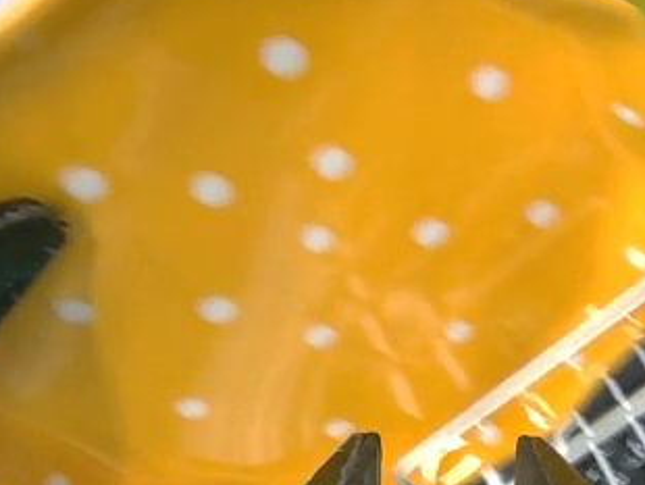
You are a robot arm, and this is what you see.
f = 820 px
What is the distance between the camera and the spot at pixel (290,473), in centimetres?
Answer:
Roughly 24.2cm from the viewpoint.
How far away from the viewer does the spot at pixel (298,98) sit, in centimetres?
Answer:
The depth is 17.2cm.
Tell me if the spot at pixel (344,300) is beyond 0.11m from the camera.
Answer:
yes
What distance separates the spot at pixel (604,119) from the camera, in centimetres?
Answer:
It's roughly 18.6cm from the lens.
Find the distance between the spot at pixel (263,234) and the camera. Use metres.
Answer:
Depth: 0.192m.
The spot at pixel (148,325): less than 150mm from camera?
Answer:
no
